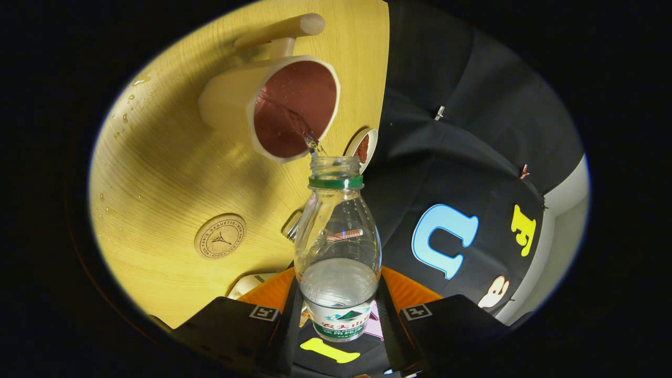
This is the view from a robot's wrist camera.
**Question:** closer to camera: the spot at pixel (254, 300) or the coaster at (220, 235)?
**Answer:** Looks like the spot at pixel (254, 300).

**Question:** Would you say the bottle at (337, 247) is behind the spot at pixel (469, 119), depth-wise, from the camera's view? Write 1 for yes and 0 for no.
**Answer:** 0

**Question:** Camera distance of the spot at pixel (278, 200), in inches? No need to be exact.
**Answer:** Looks like 12 in.

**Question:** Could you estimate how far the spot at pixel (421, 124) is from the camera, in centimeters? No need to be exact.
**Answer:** 80 cm.

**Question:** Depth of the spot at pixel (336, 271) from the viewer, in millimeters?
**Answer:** Around 92 mm.

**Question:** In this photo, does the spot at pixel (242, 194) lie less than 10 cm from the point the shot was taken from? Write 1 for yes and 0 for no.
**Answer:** 0

